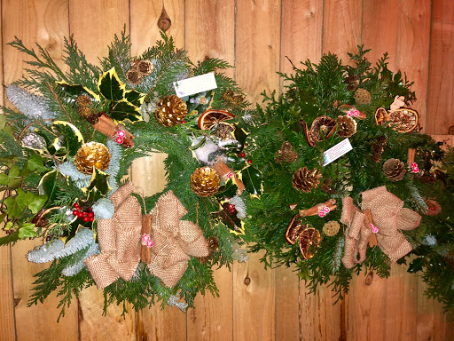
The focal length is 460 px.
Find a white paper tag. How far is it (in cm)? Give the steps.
Location: (195, 84)
Opposite edges: (175, 91), (215, 80)
Size in the image = sqrt((215 - 175)^2 + (91 - 80)^2) = 41 px
Real size ≈ 7.4 cm
Depth = focal length * real size / size in the image = 460 * 7.4 / 41 = 83.0 cm
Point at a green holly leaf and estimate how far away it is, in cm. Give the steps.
Location: (76, 91)
Opposite edges: (56, 83), (98, 98)
Size in the image = sqrt((98 - 56)^2 + (98 - 83)^2) = 45 px
Real size ≈ 7.3 cm
Depth = focal length * real size / size in the image = 460 * 7.3 / 45 = 74.6 cm
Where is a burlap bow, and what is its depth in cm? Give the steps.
Location: (118, 240)
Opposite edges: (105, 287), (131, 183)
Size in the image = sqrt((131 - 105)^2 + (287 - 183)^2) = 107 px
Real size ≈ 17.3 cm
Depth = focal length * real size / size in the image = 460 * 17.3 / 107 = 74.4 cm
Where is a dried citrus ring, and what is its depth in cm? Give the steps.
Location: (213, 118)
Opposite edges: (198, 123), (232, 114)
Size in the image = sqrt((232 - 198)^2 + (123 - 114)^2) = 35 px
Real size ≈ 6.2 cm
Depth = focal length * real size / size in the image = 460 * 6.2 / 35 = 81.5 cm
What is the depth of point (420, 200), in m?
0.869
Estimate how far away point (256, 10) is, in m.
1.034
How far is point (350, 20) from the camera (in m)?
1.099
